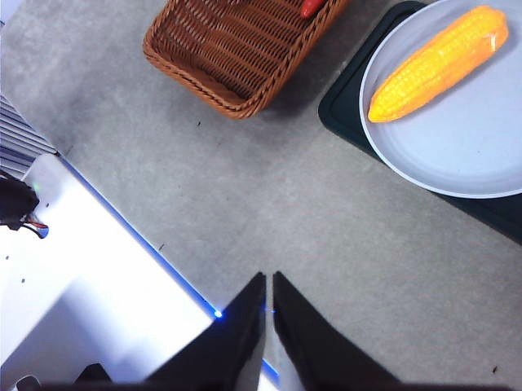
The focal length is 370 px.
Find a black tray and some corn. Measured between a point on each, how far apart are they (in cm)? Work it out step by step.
Black tray: pixel (501, 213), depth ~ 31.6 cm
Corn: pixel (475, 36), depth ~ 31.1 cm
Difference in the image plane ~ 15.2 cm
Depth difference = 31.6 - 31.1 = 0.5 cm
Distance = sqrt(difference in the image plane**2 + depth difference**2) = sqrt(15.2**2 + 0.5**2) = 15.2 cm
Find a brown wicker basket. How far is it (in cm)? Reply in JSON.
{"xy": [234, 50], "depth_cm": 45.1}
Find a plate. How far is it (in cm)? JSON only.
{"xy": [457, 147], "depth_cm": 33.9}
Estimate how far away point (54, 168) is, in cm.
51.8
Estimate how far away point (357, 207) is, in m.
0.36
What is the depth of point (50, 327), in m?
0.45
